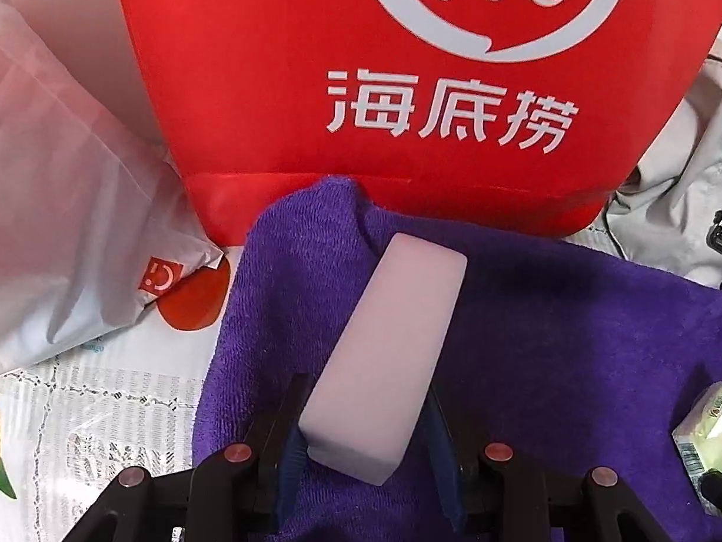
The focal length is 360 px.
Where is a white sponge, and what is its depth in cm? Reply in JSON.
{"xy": [364, 405], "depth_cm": 9.3}
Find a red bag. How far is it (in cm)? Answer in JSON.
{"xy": [482, 51], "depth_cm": 9.2}
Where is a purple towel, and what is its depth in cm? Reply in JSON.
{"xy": [579, 354], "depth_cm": 17.1}
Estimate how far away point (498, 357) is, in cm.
16.6
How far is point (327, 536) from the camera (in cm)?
11.8
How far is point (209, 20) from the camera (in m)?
0.078
